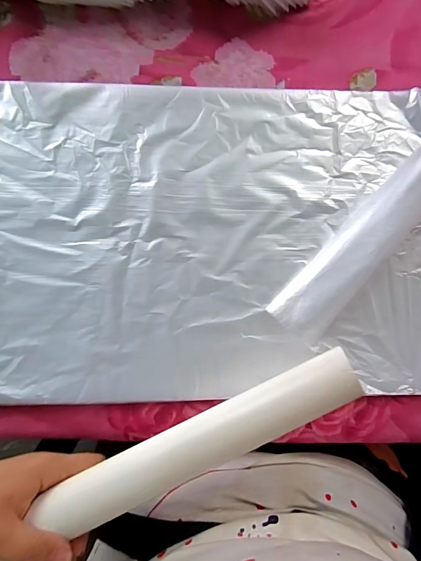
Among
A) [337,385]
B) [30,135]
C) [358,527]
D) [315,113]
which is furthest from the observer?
[30,135]

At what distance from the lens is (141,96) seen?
34.8cm

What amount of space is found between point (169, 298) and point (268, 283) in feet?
0.308

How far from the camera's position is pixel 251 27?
0.347m

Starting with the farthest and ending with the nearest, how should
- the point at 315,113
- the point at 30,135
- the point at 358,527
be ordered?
1. the point at 30,135
2. the point at 315,113
3. the point at 358,527

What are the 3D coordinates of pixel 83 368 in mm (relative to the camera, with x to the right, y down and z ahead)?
(-107, 78, 339)

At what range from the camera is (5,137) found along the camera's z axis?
14.28 inches

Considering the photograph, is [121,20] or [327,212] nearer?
[327,212]

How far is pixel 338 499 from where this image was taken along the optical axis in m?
0.294

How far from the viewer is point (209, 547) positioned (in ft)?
0.825

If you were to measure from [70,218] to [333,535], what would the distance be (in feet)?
1.183

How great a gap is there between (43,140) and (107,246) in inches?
4.77

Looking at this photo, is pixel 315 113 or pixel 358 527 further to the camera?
pixel 315 113

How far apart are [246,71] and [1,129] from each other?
0.805 feet

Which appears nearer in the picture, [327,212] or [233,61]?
[327,212]

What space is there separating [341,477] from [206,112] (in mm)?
382

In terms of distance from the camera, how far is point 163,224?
33.5cm

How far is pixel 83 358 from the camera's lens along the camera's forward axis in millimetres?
341

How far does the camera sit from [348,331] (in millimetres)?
299

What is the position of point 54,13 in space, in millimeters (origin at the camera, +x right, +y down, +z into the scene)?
(-151, -277, 374)

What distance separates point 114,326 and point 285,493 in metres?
0.218

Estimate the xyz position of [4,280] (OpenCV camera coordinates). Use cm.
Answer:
(-17.8, -0.2, 35.3)

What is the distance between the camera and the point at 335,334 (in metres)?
0.298
